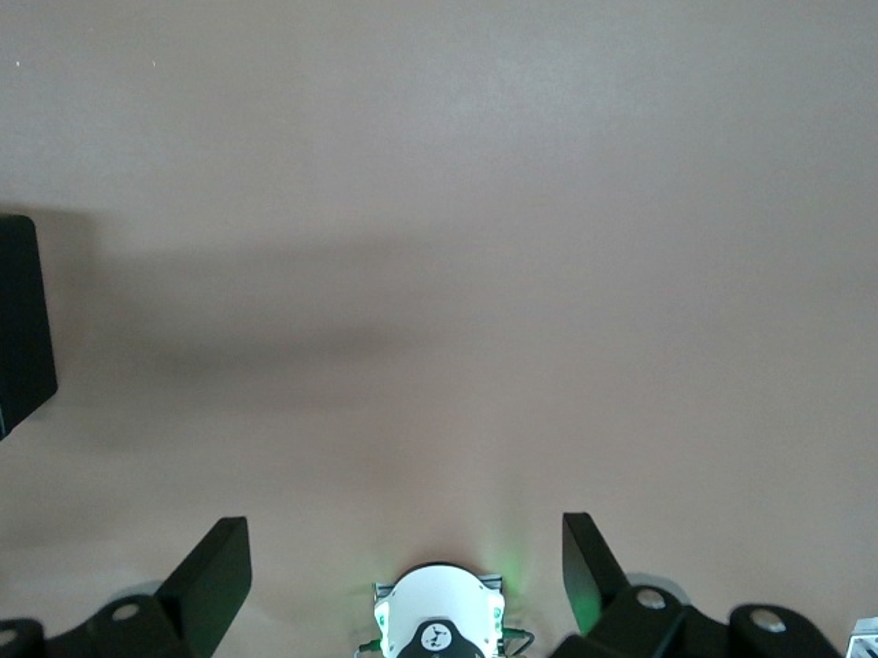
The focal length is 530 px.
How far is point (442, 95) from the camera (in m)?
0.558
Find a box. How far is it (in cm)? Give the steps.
Position in the image: (21, 322)
Edge pixels: (28, 217), (28, 416)
Size in the image = 416 - 217 = 199 px
True size ~ 22.3 cm
Depth = focal length * true size / size in the image = 530 * 22.3 / 199 = 59.4 cm
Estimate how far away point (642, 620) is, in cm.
9.8
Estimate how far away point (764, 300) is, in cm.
63.4
